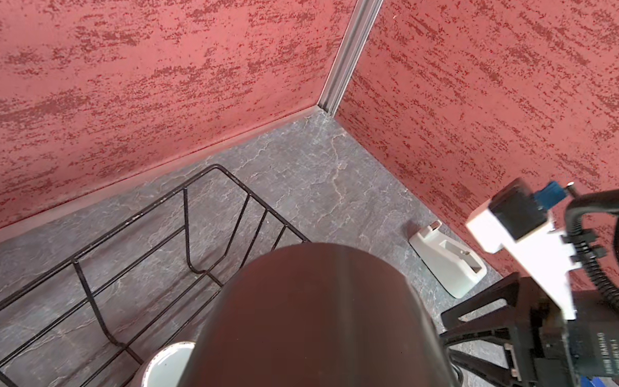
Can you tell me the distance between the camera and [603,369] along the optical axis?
22.2 cm

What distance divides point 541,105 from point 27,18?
2.118ft

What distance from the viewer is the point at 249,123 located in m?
0.639

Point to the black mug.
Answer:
(308,315)

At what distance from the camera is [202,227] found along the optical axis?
471 mm

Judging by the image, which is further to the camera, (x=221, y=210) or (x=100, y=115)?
(x=221, y=210)

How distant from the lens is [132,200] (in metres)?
0.460

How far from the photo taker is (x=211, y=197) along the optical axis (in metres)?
0.507

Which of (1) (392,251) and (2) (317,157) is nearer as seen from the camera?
(1) (392,251)

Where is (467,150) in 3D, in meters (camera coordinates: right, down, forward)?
(0.294, -0.072, 0.645)

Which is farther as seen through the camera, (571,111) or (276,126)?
(276,126)

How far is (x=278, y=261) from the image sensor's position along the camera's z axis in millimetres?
97

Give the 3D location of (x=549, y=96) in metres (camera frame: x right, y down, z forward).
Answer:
(0.369, -0.138, 0.535)

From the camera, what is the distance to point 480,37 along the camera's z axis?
0.570m

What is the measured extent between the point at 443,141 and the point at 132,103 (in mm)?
528

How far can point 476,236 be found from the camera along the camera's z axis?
0.858 ft

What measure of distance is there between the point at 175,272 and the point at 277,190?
202 millimetres

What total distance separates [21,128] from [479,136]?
0.650 m
